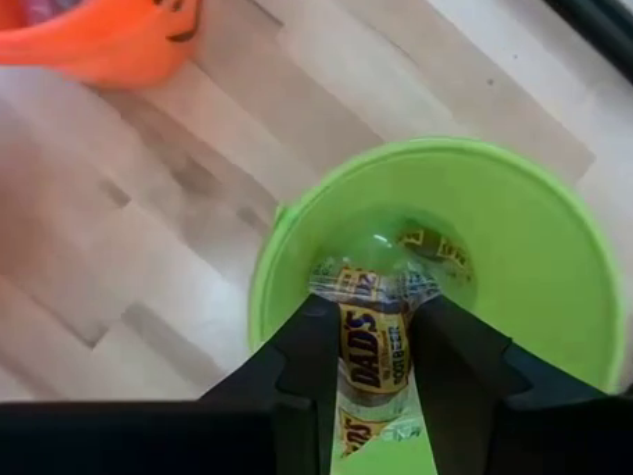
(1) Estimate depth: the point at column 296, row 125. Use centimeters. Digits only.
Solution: 28.6
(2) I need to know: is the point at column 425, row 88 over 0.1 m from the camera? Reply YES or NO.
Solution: YES.
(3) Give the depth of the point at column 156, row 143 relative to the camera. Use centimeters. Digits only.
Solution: 28.7
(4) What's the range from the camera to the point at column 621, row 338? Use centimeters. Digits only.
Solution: 17.3
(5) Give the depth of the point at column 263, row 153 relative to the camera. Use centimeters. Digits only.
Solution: 28.7
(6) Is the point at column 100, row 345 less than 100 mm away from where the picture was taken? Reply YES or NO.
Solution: NO.
